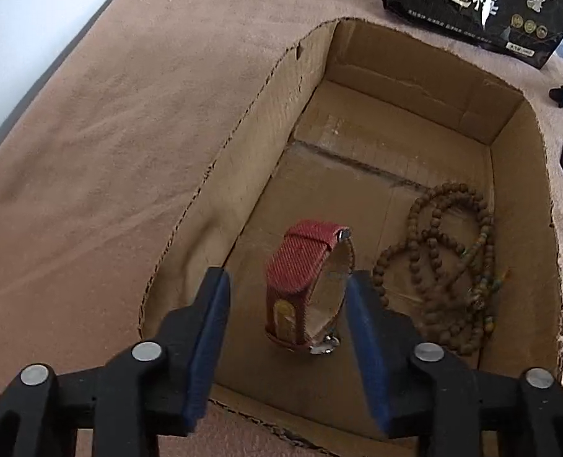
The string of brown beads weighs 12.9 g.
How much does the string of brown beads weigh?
12.9 g
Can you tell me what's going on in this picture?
A dark two-fingered gripper is positioned over an open cardboard box that holds a red strap with a metal buckle and a string of brown beads.
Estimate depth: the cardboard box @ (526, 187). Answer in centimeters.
21.0 cm
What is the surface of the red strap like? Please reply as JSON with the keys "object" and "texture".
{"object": "red strap", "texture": "textured, woven-looking"}
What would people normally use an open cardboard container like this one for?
It is normally used for holding or storing things.
